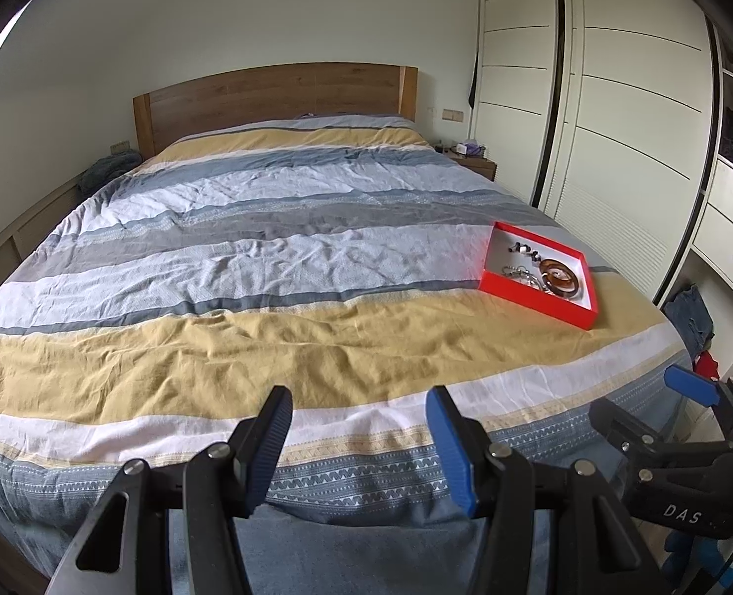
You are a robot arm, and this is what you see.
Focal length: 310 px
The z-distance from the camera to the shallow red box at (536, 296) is 40 centimetres.
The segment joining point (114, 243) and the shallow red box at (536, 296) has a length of 89 centimetres.
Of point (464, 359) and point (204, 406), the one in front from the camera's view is point (204, 406).
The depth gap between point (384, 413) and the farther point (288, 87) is 122 centimetres.
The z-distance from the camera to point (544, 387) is 30 centimetres.
